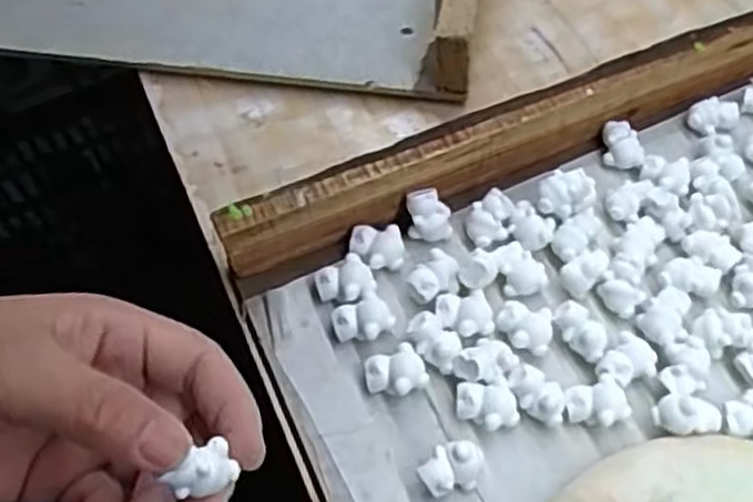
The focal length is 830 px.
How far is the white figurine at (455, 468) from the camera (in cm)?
31.8
